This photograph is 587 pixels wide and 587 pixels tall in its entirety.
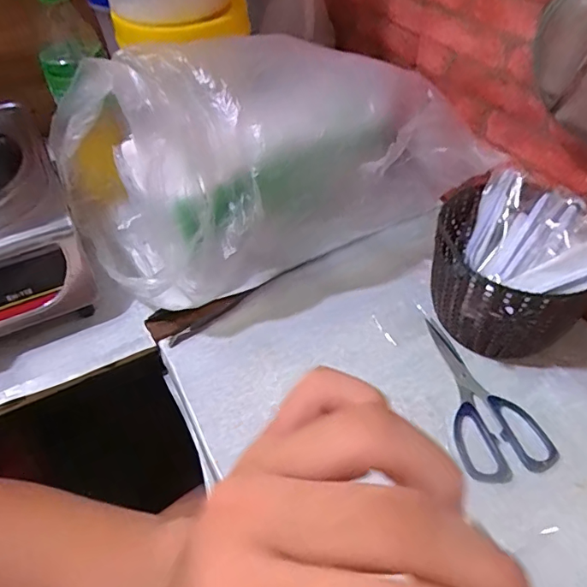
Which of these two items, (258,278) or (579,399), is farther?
(258,278)

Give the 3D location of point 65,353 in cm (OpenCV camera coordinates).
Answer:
(-24.1, 6.4, 51.7)

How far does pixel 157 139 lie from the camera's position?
1.402 feet

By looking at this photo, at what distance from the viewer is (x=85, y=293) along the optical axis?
1.731 feet

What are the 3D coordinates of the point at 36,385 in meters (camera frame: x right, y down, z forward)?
(-0.254, 0.091, 0.484)

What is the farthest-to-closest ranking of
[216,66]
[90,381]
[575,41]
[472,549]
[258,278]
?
[258,278] > [90,381] > [216,66] > [575,41] > [472,549]

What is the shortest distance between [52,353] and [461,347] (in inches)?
17.10

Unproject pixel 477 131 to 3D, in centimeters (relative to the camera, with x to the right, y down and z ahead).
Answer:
(20.8, -18.3, 55.2)

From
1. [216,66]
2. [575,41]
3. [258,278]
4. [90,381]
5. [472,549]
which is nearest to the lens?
[472,549]

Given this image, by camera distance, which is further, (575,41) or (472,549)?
(575,41)

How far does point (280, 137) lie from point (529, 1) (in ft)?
0.87

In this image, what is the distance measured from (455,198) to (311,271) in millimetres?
185

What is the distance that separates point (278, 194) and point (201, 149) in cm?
8.6

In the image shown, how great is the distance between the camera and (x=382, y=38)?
0.63 meters

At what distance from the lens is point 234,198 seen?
1.565ft

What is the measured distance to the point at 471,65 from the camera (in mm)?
523

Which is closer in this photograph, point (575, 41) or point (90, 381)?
point (575, 41)

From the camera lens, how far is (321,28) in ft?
2.14

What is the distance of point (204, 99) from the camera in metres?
0.46

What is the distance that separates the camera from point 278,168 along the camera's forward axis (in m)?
0.47

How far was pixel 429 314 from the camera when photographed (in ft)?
1.81

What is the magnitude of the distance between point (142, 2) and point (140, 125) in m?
0.17

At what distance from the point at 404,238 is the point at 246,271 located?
21.1 centimetres
